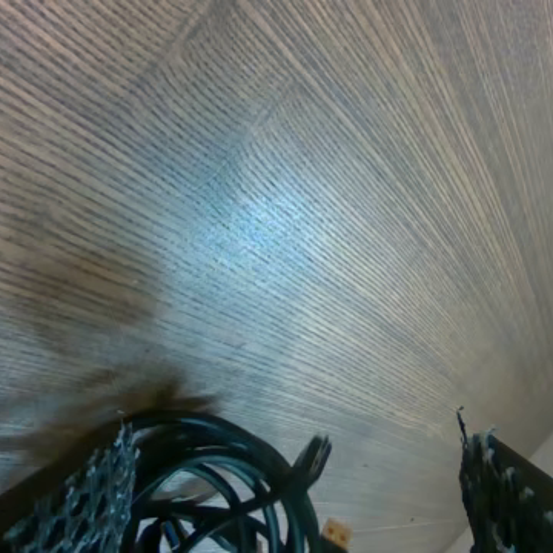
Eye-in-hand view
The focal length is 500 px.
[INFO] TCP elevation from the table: 9 cm
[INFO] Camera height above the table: 13 cm
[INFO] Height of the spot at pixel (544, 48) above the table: 0 cm
